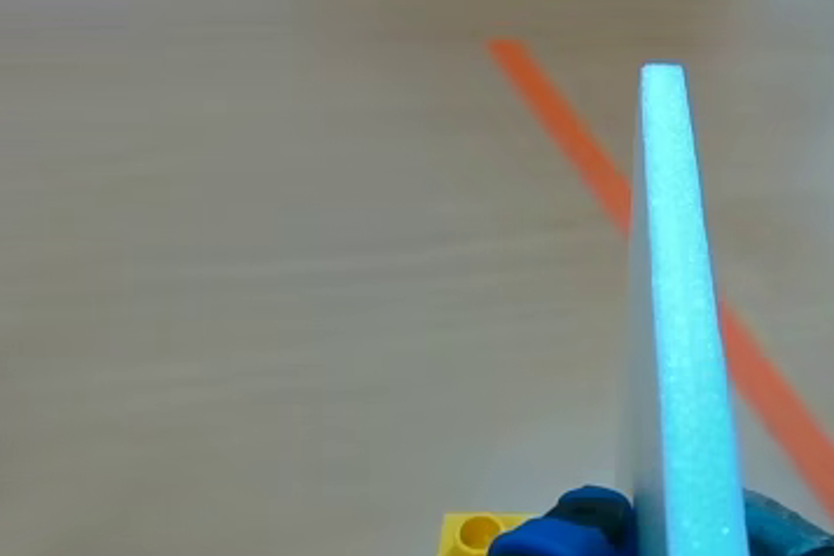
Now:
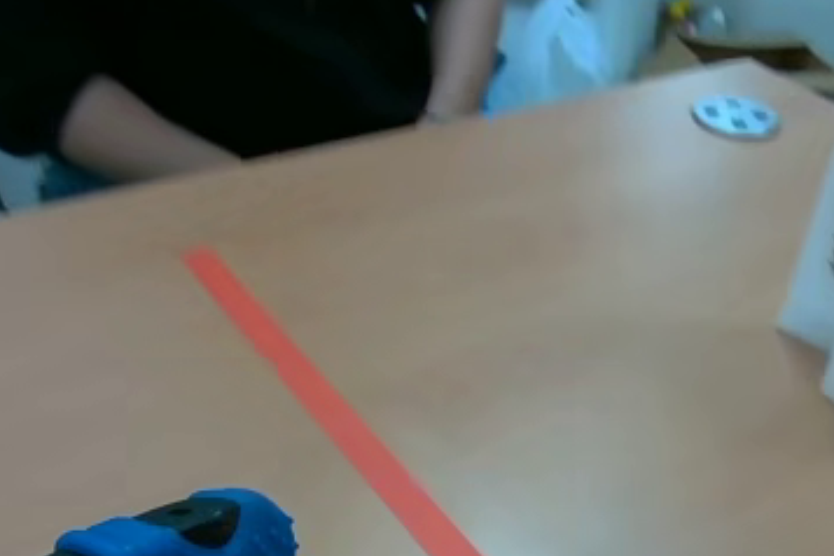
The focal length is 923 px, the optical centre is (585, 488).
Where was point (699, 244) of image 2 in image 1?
out of view
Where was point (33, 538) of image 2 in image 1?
[292, 283]
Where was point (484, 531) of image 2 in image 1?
[814, 394]
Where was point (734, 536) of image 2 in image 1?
out of view
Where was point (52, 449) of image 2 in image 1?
[325, 199]
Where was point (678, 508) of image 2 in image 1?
out of view
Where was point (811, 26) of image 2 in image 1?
out of view
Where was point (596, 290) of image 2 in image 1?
out of view
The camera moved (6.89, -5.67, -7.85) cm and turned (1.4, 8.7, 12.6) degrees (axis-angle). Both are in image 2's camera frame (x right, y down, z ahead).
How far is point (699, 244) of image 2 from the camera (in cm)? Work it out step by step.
Same point in image 1: out of view, so can't triangulate
Estimated depth: about 61.3 cm
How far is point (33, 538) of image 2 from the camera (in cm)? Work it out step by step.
Same point in image 1: (292, 283)
Lens distortion: small
With the camera's turn undone = (292, 283) rotated by (-1.4, -8.7, -12.6) degrees = (93, 383)
Shift in y = 383 - 538 = -155 px
Pixels from centre = 383 - 488 = -105 px
Depth = (focal length * move down - pixels from centre * move ahead) / shift = (923 * (-5.67) - (-105) * (-7.85)) / (-155) = (-5233.41 - 824.25) / (-155) = -6057.66 / (-155) = 39.1 cm
